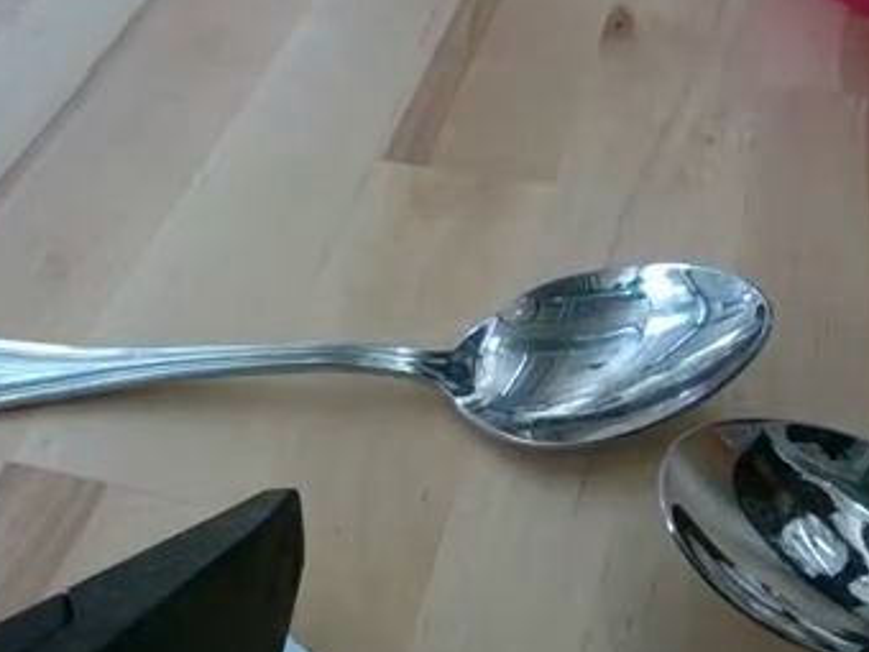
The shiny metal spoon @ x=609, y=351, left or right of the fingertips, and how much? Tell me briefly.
Approximately 0.5 cm to the right.

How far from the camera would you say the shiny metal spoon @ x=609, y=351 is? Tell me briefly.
About 15.1 cm.

